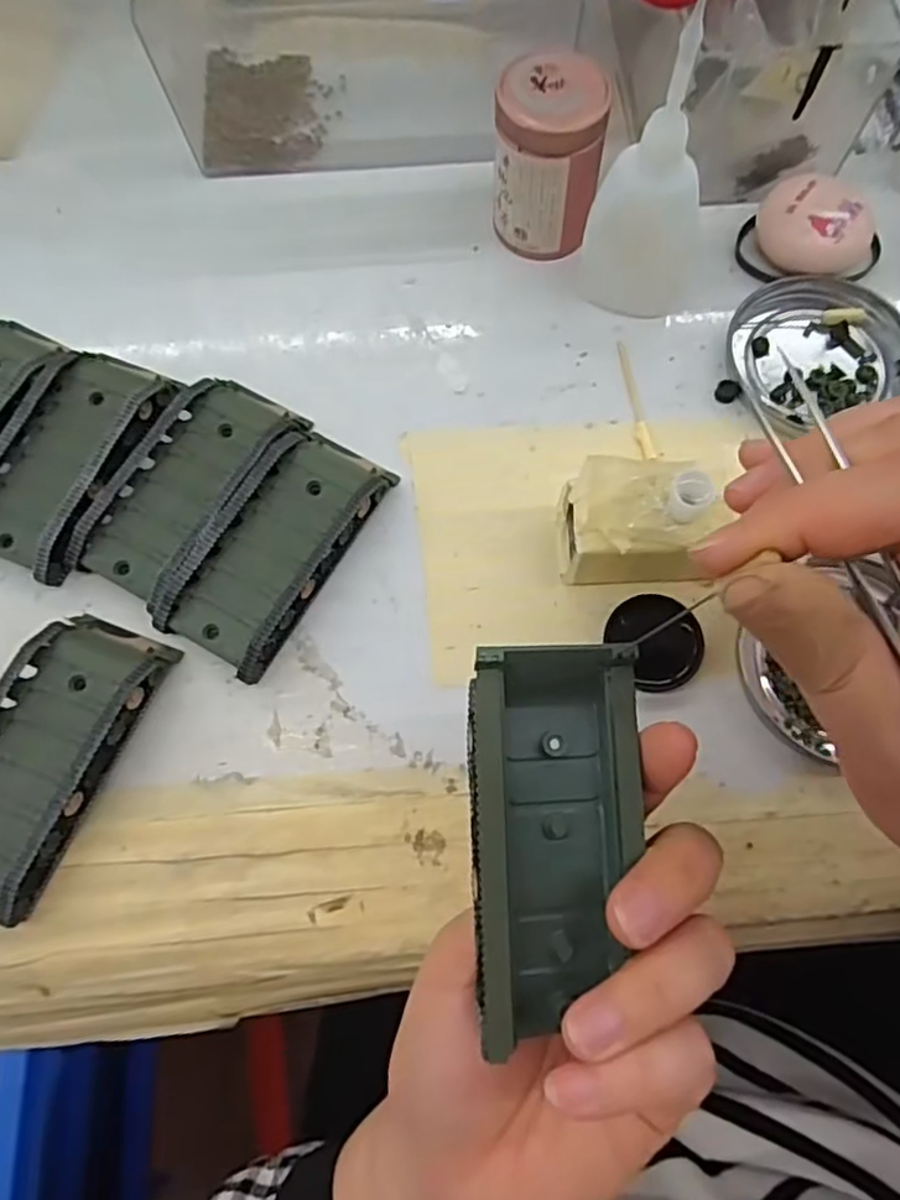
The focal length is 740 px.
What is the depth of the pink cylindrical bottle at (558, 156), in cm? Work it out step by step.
Edge pixels: (554, 50), (549, 261)
Physical span ≈ 8.9 cm
Apparent span = sqrt((554 - 549)^2 + (261 - 50)^2) = 211 px
Depth = focal length * physical span / apparent span = 740 * 8.9 / 211 = 31.2 cm
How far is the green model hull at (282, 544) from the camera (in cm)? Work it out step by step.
Edge pixels: (350, 451), (209, 652)
Physical span ≈ 9.3 cm
Apparent span = sqrt((350 - 209)^2 + (652 - 451)^2) = 246 px
Depth = focal length * physical span / apparent span = 740 * 9.3 / 246 = 28.0 cm
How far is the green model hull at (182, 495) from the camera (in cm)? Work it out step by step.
Edge pixels: (265, 399), (108, 580)
Physical span ≈ 9.3 cm
Apparent span = sqrt((265 - 108)^2 + (580 - 399)^2) = 240 px
Depth = focal length * physical span / apparent span = 740 * 9.3 / 240 = 28.7 cm
